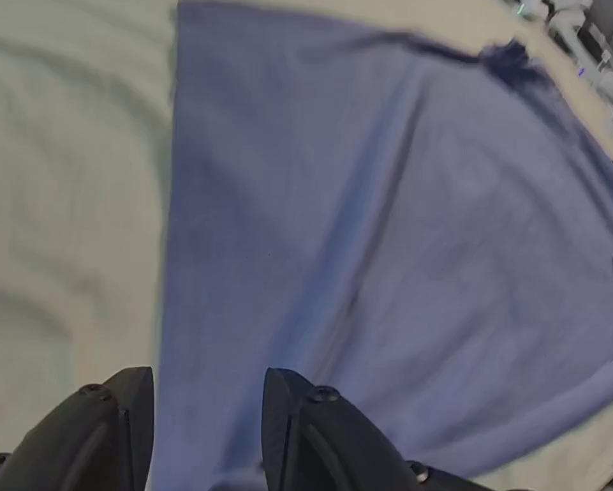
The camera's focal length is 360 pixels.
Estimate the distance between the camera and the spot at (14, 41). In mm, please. 247 millimeters
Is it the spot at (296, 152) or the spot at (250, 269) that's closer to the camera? the spot at (250, 269)
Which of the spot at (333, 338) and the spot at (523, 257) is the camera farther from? the spot at (523, 257)
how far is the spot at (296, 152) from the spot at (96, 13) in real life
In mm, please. 288 millimeters
